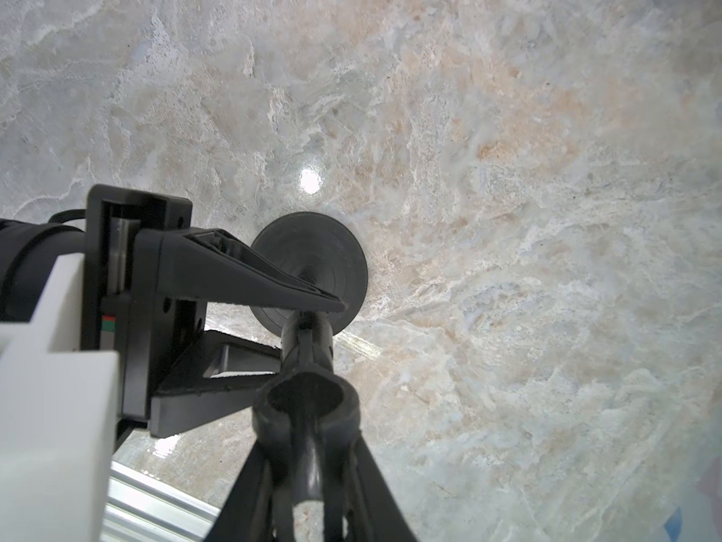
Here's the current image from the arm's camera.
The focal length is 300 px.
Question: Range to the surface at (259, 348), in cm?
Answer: 15.9 centimetres.

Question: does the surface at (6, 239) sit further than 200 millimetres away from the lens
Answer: No.

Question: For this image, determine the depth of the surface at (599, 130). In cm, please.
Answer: 31.1 centimetres.

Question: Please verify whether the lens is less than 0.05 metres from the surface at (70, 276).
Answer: No.

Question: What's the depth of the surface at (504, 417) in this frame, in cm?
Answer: 34.5 centimetres.

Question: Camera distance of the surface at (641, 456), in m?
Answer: 0.383 metres.

